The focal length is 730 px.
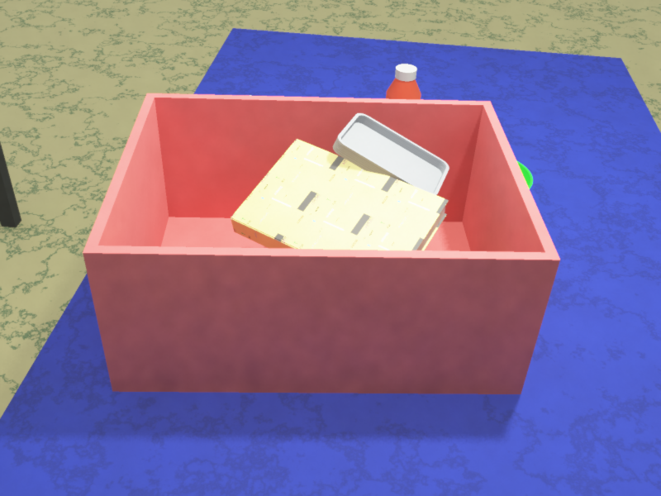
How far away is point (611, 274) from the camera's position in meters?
0.875

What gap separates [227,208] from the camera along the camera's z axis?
925mm

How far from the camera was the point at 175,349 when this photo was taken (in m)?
0.669

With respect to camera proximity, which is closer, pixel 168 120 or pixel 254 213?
pixel 254 213

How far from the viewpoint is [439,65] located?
1353mm

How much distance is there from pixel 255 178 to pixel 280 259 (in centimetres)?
31.0

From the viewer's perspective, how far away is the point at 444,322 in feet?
2.154

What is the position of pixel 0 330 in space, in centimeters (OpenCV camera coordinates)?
(-94.7, 23.6, 208.0)

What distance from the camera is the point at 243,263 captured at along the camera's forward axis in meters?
0.609

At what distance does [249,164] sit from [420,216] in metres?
0.262

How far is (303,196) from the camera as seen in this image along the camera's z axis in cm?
74.0

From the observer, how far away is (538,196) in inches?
39.68

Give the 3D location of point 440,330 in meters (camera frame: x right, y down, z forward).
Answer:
(0.101, 0.075, 0.662)

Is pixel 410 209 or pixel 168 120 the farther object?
pixel 168 120

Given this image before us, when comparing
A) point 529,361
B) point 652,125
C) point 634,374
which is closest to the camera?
point 529,361

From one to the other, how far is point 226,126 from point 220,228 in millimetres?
134

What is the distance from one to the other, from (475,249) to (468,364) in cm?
21.6
